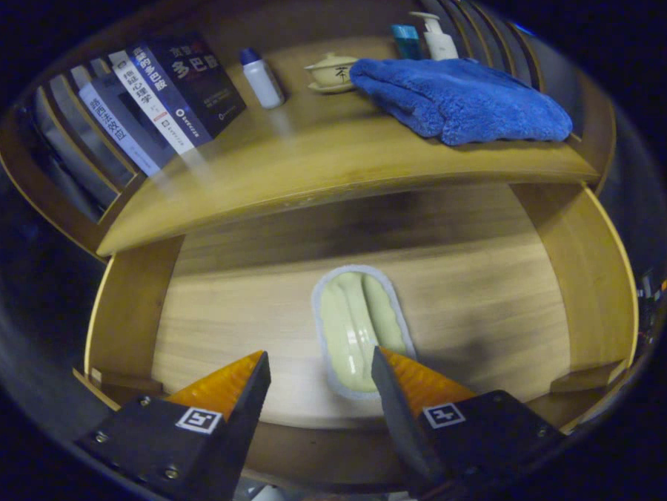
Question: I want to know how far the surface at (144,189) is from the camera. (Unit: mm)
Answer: 250 mm

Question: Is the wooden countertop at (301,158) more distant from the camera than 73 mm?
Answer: yes

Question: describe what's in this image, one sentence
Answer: A two-jaw gripper reaches into an open wooden drawer holding a pale green oval item with a handle, while books, bottles, a small lidded cup and some folded blue cloth sit on the surface above.

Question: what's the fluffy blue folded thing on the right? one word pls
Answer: Towel

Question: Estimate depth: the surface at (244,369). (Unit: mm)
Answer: 105 mm

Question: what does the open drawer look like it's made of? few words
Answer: Light-colored wood

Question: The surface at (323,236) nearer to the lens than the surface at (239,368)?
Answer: no

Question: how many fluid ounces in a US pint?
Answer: There are 16 US fluid ounces in a US pint.

